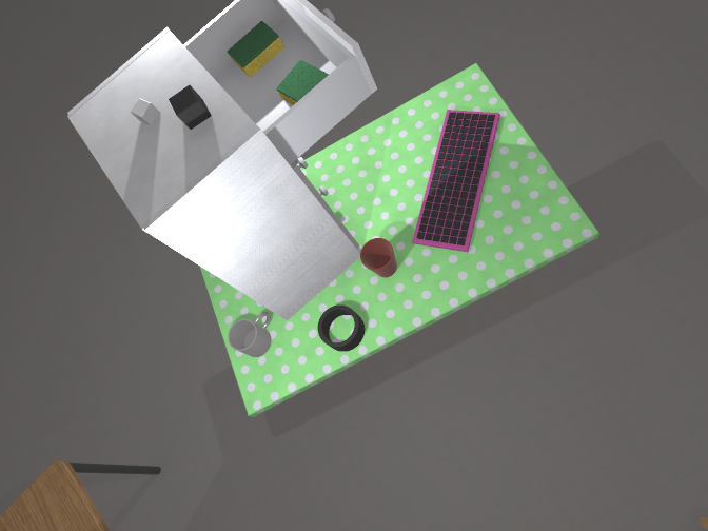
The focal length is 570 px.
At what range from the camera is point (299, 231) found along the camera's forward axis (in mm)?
1123

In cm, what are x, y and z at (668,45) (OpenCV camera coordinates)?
(111.7, -78.1, 200.3)

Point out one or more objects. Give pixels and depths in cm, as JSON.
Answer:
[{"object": "cube", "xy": [145, 112], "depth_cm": 92.4}, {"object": "mug", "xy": [247, 335], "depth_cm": 136.3}, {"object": "sponge", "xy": [256, 48], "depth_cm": 106.6}, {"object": "block", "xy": [190, 107], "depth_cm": 87.9}]

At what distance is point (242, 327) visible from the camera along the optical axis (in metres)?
1.33

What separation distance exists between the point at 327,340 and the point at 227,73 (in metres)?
0.59

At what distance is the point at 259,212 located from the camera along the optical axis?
1008 mm

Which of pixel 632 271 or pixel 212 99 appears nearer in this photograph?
pixel 212 99

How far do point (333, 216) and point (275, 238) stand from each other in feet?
0.50

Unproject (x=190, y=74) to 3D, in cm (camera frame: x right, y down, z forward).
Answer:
(-27.4, -32.0, 96.0)

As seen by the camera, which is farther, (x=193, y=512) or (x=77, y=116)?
(x=193, y=512)

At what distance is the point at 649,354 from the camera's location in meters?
1.68

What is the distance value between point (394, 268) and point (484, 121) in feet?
1.37

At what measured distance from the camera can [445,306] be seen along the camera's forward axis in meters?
1.25

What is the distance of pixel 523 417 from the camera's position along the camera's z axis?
172.6 centimetres

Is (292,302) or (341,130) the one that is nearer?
(292,302)

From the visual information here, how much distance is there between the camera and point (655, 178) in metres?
1.85

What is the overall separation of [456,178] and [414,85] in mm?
1080

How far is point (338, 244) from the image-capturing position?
4.102 ft
